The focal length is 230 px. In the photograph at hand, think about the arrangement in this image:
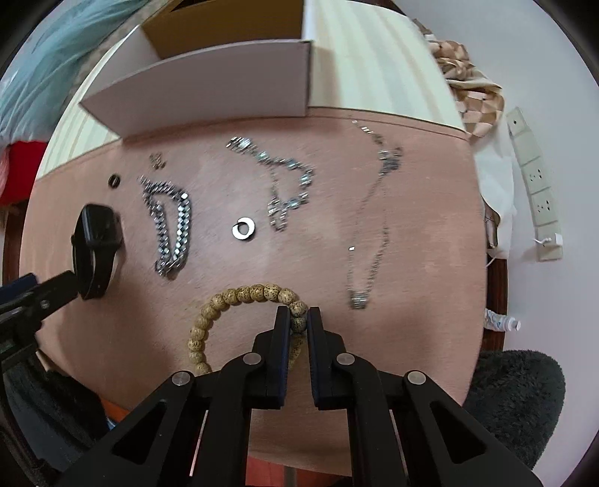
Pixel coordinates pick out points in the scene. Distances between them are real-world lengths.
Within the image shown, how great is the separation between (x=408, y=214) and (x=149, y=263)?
0.184m

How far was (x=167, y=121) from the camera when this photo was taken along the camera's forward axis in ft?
0.464

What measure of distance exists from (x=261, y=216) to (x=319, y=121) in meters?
0.085

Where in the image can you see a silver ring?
(243,229)

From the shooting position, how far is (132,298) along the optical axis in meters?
0.137

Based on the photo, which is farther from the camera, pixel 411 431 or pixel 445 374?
pixel 445 374

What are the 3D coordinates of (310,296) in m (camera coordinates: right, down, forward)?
(0.008, 0.025, 0.137)

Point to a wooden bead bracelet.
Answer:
[240, 296]

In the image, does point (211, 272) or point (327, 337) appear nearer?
point (327, 337)

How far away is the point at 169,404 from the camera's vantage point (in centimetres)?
4.9

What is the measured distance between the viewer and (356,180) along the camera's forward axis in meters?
0.146

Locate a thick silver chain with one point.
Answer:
(170,221)

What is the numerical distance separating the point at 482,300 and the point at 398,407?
13.5 cm

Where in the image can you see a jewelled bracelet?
(285, 180)

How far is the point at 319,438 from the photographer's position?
125 mm

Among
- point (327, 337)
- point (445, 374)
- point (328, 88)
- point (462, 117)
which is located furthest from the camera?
point (462, 117)

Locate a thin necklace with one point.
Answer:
[374,225]

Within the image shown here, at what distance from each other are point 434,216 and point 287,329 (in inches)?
4.97

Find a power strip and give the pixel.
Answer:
[535, 180]

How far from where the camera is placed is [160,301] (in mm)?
137

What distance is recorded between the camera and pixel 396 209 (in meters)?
0.143

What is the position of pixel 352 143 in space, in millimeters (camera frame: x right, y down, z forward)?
(39, -80, 149)

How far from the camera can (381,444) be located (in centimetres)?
3.8
